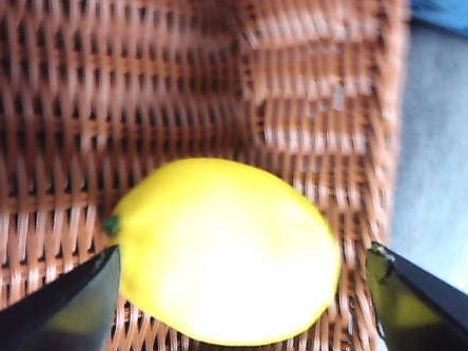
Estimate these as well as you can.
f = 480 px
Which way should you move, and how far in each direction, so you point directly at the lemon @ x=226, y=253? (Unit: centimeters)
left by 0.5 centimeters, up by 0.1 centimeters

